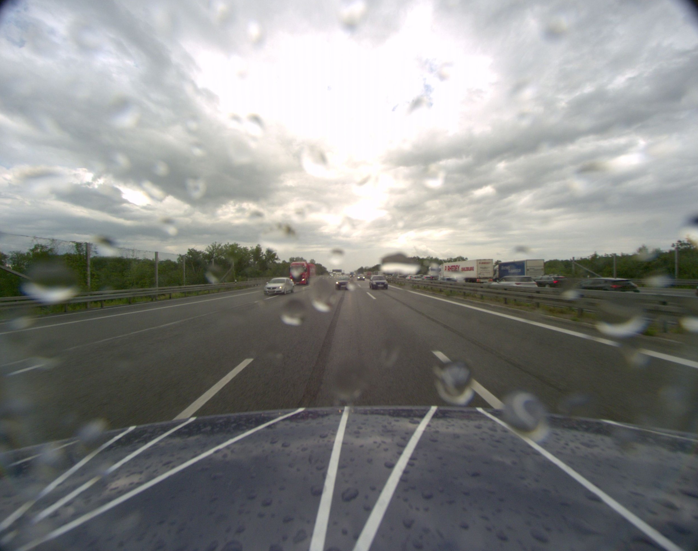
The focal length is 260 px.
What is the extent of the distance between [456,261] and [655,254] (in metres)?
26.5

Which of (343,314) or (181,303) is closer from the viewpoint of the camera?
(343,314)

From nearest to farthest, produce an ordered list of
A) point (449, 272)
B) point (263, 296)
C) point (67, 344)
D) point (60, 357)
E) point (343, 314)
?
point (60, 357)
point (67, 344)
point (343, 314)
point (263, 296)
point (449, 272)

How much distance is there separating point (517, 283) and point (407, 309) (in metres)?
13.6

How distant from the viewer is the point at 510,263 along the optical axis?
38593 millimetres

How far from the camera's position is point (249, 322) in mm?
9282

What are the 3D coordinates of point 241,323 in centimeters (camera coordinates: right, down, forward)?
(-383, 171, 914)

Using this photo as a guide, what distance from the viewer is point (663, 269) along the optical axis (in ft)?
102

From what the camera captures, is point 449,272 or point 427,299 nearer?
point 427,299

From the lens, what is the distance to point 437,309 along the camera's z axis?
11.5 metres

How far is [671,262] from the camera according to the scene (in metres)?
30.6

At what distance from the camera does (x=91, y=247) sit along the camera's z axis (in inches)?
667

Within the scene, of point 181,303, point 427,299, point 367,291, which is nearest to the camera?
point 427,299

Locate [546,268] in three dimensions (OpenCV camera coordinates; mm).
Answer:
(26479, -895, 34546)

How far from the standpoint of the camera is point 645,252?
33.7 meters

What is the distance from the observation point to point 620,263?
40865 millimetres

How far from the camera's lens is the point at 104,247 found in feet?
58.2

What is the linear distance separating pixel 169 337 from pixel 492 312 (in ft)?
36.6

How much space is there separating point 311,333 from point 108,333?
654 centimetres

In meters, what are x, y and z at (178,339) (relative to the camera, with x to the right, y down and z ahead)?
(-4.59, 1.74, 6.91)

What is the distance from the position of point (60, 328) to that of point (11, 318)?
33.4ft

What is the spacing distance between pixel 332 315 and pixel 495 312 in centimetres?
647

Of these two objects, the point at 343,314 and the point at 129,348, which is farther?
the point at 343,314
